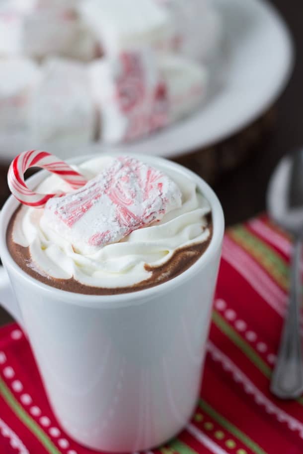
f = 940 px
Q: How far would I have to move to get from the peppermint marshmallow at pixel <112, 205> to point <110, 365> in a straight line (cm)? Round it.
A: 6
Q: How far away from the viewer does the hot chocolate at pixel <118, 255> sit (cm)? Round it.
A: 35
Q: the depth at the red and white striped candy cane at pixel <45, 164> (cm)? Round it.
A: 37
